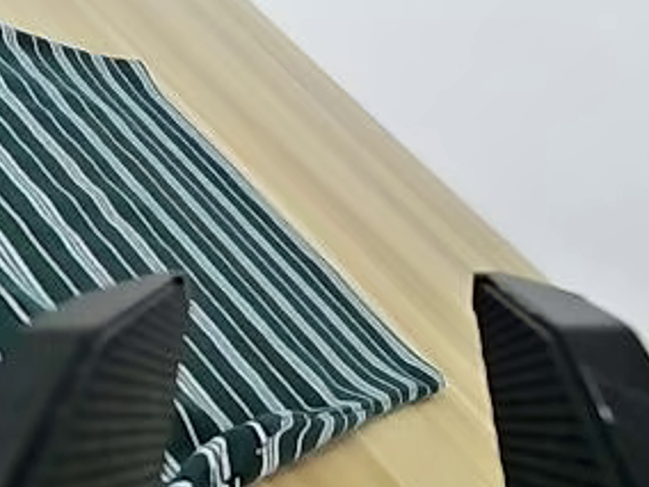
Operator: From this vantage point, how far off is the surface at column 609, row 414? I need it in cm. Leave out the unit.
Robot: 6.7
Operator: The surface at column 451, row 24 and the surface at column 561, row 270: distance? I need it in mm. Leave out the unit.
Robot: 258
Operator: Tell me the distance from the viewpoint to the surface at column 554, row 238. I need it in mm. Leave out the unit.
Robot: 682
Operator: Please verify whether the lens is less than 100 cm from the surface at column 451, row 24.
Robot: yes
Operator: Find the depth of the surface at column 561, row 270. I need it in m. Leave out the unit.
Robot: 0.675
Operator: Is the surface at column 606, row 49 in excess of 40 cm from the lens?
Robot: yes
